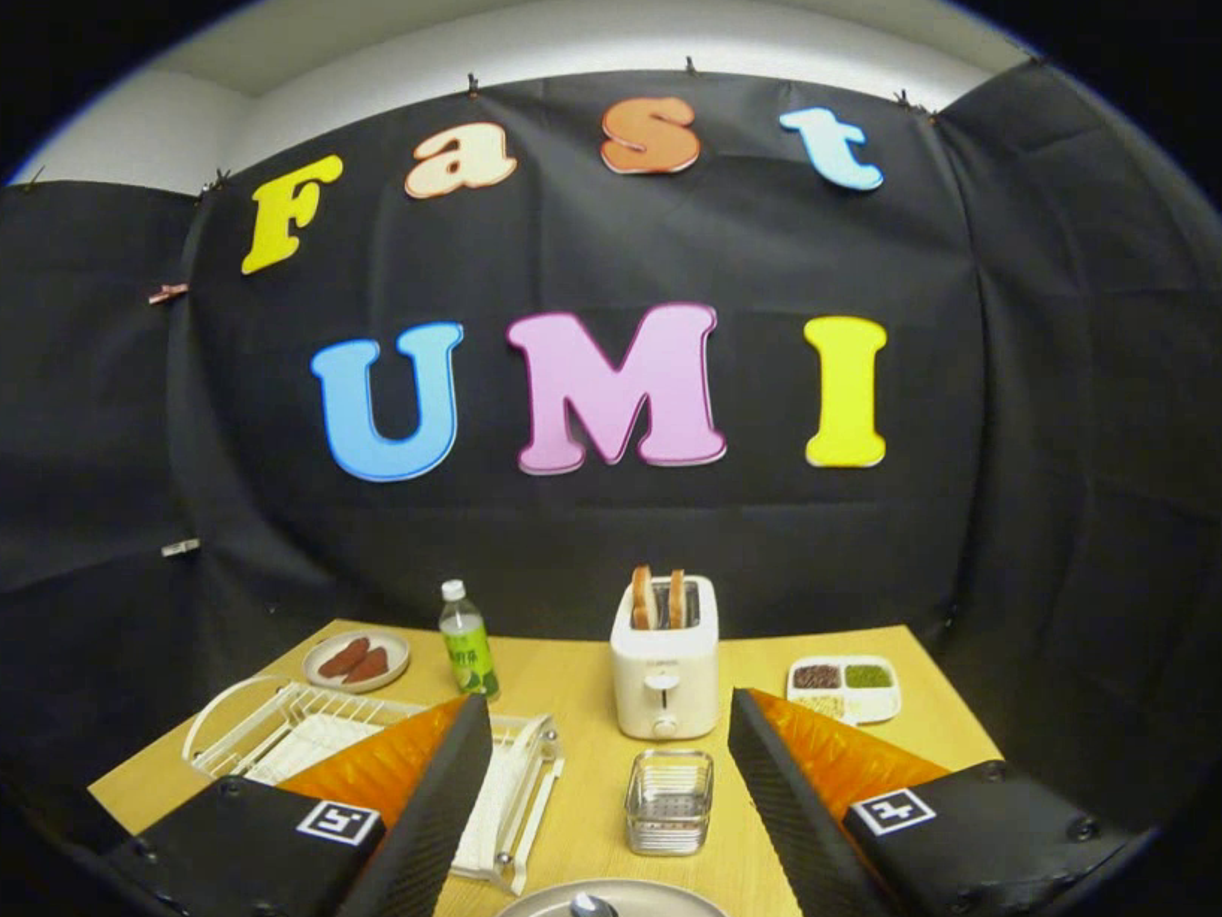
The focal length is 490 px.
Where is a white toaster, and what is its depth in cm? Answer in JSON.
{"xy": [662, 662], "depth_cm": 50.4}
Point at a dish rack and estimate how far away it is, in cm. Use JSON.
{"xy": [309, 722], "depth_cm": 53.8}
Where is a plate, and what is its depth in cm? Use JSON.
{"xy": [377, 636], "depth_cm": 80.4}
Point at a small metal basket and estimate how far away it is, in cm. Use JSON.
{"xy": [668, 789], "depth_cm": 40.1}
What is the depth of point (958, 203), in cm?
64.3
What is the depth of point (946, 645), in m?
0.887
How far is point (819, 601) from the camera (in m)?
0.859
